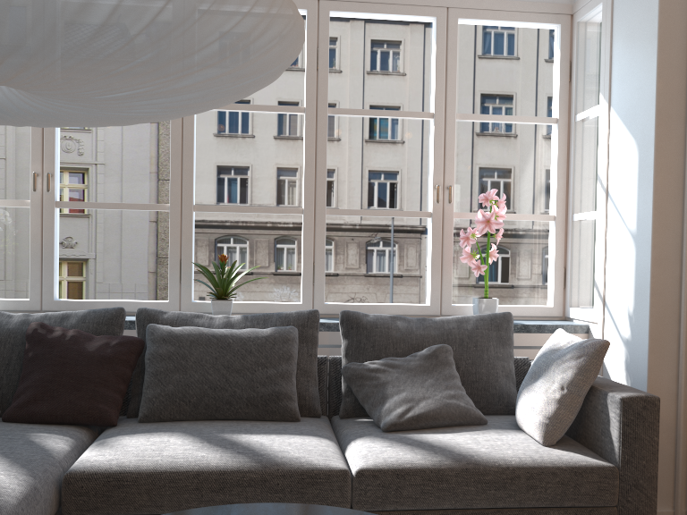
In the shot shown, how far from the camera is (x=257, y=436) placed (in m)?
2.97

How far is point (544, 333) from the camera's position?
157 inches

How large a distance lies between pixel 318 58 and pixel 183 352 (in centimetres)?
176

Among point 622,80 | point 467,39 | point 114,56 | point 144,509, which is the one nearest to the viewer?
point 114,56

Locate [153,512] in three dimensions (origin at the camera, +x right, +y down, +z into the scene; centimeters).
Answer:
(-63, 84, 260)

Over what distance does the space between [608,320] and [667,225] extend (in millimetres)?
600

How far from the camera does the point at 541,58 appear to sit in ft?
173

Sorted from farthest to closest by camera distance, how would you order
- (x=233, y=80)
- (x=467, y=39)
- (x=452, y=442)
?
1. (x=467, y=39)
2. (x=452, y=442)
3. (x=233, y=80)

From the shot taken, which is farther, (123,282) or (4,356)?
(123,282)

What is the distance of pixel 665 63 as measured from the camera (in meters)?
3.38

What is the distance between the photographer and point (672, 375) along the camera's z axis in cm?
339

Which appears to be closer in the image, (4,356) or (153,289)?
(4,356)

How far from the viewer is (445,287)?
425 cm

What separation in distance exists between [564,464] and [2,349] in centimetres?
232

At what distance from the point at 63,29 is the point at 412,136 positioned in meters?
56.8

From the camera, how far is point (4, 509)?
84.7 inches

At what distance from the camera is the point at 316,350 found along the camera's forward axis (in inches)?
141

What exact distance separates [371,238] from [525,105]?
1417 cm

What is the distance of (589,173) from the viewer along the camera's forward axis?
28230mm

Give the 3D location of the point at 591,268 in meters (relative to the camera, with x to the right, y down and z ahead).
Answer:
(8.82, 0.40, 27.93)

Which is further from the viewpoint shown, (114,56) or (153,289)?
(153,289)

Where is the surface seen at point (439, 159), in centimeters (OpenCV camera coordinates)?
(52, -52, 425)

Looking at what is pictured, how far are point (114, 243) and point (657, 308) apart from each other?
58.5 meters
